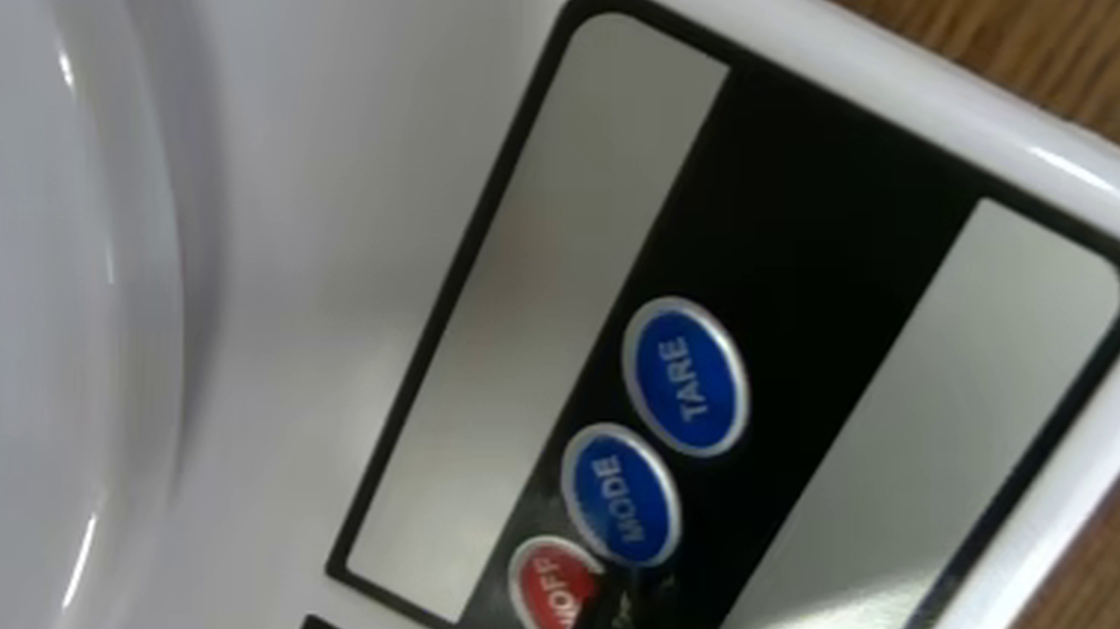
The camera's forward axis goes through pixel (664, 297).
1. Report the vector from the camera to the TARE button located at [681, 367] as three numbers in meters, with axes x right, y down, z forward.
(0.002, 0.007, 0.089)
